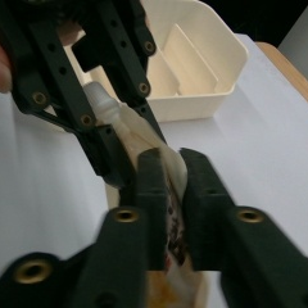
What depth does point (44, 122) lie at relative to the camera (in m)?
0.292

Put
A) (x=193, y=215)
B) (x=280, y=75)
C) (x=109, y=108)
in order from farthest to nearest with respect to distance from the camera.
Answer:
(x=280, y=75) > (x=109, y=108) > (x=193, y=215)

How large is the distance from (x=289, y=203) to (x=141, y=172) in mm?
278

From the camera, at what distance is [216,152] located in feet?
1.088

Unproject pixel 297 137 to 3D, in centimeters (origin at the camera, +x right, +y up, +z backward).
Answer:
(19.7, 2.2, -39.0)

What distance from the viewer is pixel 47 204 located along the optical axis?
23.8 cm

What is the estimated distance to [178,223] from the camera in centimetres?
8.7

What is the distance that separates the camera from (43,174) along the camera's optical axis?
0.837 feet

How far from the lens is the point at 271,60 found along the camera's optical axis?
21.86 inches

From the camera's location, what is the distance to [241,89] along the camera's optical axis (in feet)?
1.419

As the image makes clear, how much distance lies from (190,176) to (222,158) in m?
0.251

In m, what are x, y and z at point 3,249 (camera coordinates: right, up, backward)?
(-0.115, -0.073, -0.207)

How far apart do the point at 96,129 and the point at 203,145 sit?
22.3 centimetres

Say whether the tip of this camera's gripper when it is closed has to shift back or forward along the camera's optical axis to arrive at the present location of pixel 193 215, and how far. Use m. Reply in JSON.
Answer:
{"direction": "back", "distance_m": 0.034}

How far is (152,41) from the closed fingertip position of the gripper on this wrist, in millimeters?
80

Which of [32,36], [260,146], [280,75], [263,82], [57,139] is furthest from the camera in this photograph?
[280,75]

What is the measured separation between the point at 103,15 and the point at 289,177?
29.3cm

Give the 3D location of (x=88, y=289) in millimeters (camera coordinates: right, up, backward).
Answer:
(-12, -24, -48)

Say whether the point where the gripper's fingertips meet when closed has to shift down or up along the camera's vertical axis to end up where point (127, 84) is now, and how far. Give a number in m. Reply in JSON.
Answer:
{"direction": "up", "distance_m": 0.045}

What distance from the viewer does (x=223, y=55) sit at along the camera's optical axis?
0.341 meters

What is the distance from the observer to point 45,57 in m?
0.112

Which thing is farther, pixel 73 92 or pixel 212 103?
pixel 212 103

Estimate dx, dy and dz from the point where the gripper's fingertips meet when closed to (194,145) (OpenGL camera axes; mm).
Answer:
(42, 18, -217)

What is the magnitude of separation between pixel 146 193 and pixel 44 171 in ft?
0.686

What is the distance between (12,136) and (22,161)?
0.105 feet

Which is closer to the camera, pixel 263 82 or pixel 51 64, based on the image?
pixel 51 64

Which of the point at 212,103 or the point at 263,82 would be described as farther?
the point at 263,82
